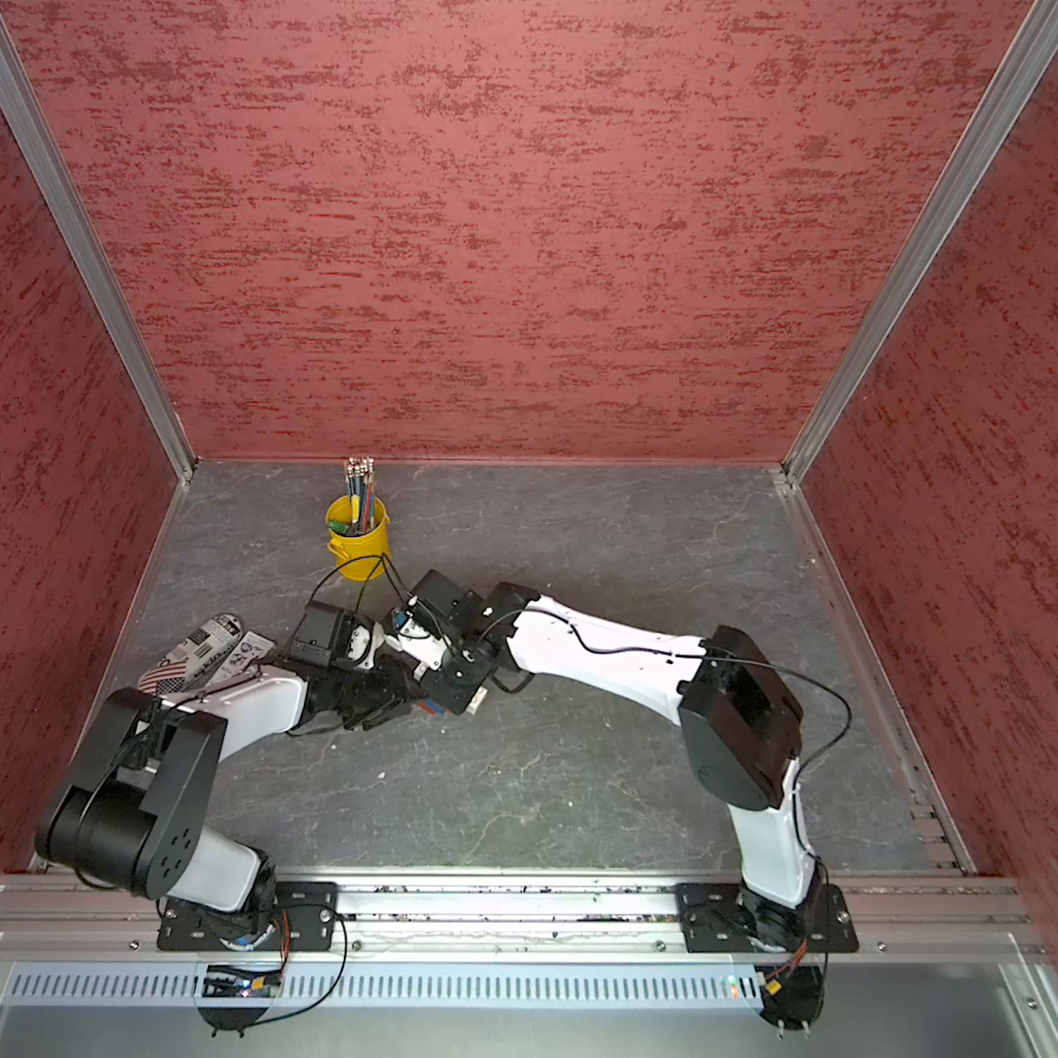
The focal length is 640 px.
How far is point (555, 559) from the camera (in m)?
1.10
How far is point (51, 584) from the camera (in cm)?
85.6
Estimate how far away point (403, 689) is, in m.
0.82
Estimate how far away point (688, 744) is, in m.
0.51
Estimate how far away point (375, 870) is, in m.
0.80
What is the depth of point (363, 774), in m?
0.87
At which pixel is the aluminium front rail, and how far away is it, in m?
(384, 921), 0.769 m
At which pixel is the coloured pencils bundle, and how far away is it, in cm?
(361, 484), 97.7 cm
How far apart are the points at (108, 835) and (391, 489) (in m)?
0.82
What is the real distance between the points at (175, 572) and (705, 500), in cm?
95.2
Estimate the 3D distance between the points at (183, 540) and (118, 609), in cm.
15.4
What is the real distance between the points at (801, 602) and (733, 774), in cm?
64.6
